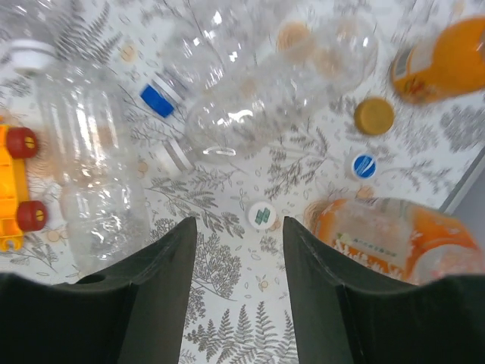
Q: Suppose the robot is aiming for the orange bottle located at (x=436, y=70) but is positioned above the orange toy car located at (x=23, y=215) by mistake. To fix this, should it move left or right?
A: Right
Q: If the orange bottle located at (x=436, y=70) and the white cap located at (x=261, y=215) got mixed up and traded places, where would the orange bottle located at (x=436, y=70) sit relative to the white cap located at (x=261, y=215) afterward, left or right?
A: Left
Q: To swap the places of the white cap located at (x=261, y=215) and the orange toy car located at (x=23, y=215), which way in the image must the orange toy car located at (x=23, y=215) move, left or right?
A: Right
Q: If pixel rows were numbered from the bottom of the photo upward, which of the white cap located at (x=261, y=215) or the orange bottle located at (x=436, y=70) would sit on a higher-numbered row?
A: The orange bottle
